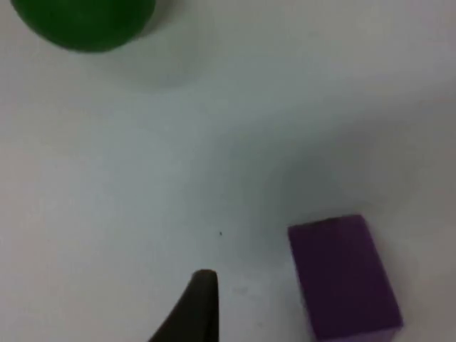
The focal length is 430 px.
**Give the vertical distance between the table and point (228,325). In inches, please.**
0.0

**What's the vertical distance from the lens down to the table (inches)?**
6.2

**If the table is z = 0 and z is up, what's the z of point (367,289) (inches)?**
1.0

